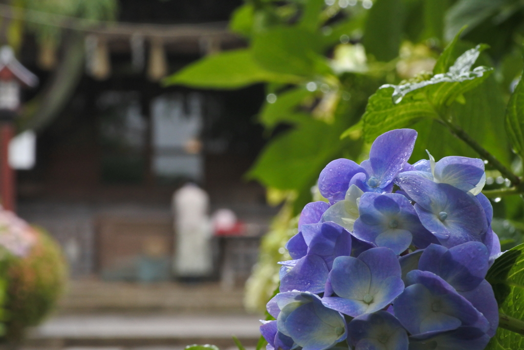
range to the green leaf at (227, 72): 79.7 cm
